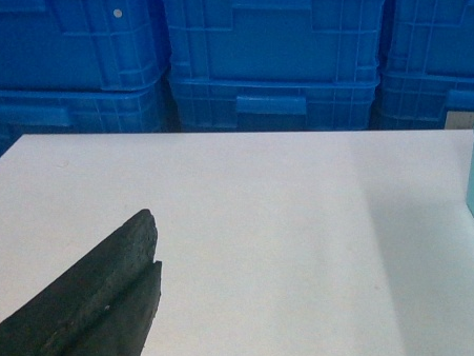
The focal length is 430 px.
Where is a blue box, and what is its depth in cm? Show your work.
Location: (294, 24)
Edge pixels: (165, 6), (382, 6)
Span in pixels = 382 - 165 = 217 px
Physical span ≈ 28.8 cm
Distance from the camera = focal length × physical span / span in pixels = 430 × 28.8 / 217 = 57.1 cm
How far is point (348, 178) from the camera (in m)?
0.512
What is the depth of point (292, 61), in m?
0.600
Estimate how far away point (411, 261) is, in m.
0.401
